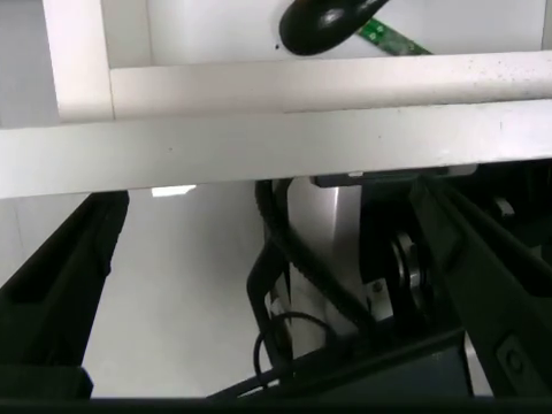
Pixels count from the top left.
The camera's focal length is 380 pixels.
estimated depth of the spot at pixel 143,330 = 72 centimetres
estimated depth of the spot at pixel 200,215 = 68 centimetres
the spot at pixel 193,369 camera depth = 77 centimetres
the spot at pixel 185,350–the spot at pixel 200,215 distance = 29 centimetres
